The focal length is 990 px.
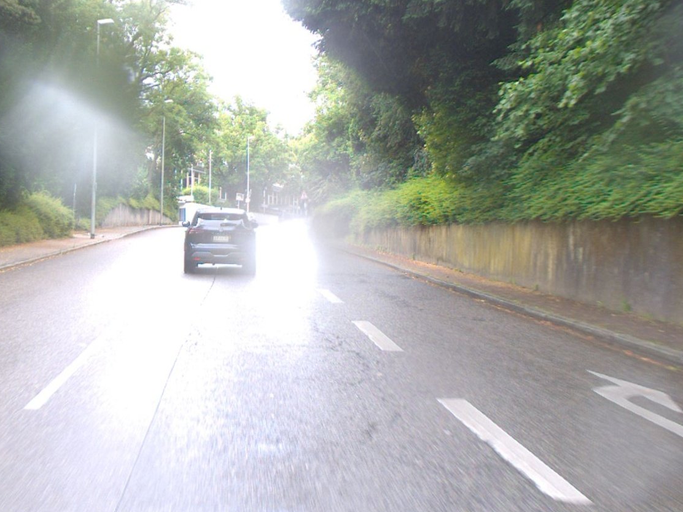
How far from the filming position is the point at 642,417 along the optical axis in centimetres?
798

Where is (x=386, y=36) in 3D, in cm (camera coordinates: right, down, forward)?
(113, -531, 2513)

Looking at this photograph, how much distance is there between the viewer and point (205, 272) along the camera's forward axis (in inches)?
950

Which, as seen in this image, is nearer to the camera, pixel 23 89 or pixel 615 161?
pixel 615 161

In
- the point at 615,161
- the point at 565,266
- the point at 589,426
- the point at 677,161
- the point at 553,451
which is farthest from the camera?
the point at 565,266

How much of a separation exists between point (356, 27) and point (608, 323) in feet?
46.0

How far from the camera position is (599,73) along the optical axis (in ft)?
51.5

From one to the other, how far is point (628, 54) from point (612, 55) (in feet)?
1.37

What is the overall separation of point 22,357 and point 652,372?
6.45 meters

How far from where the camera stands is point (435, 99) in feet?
78.7

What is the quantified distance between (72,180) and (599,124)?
145 ft

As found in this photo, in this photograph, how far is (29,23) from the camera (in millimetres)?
32568

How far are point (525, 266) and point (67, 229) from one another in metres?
30.0

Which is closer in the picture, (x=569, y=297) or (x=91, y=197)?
(x=569, y=297)

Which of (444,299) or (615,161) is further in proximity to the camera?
(444,299)

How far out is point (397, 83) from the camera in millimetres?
26059

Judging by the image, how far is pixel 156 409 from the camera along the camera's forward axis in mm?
7614

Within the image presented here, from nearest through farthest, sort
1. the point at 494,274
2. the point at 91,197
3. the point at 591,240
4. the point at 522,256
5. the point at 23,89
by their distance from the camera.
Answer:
the point at 591,240 < the point at 522,256 < the point at 494,274 < the point at 23,89 < the point at 91,197

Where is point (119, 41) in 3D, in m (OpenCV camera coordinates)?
(-13.72, -12.65, 60.10)

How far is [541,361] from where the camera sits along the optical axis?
10.9 metres

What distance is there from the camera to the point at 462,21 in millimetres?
21300

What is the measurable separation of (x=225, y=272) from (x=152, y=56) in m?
55.3

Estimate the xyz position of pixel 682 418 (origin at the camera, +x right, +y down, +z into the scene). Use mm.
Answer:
(2616, 1194, 7960)
